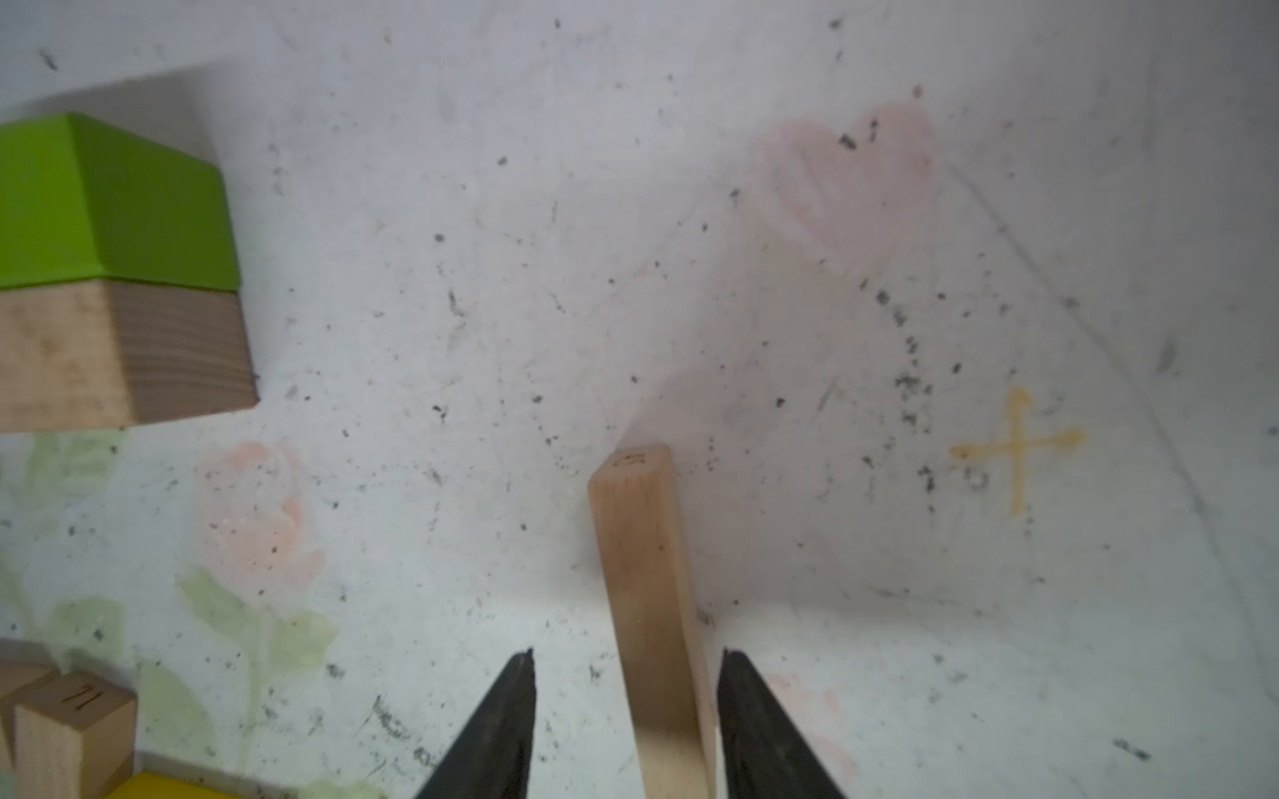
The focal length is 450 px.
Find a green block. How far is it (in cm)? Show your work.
Position in the image: (113, 206)
Edges: (118, 278), (120, 129)
Apparent span = √((120 − 118)² + (278 − 129)²) = 149 px
Actual span ≈ 3.0 cm
Distance from the camera = focal length × actual span ÷ apparent span = 450 × 3.0 ÷ 149 = 9.1 cm
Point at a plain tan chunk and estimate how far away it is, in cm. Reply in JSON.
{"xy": [117, 353], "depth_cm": 9.4}
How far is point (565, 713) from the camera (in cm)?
12.7
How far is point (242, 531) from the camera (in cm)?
13.3
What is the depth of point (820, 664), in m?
0.114
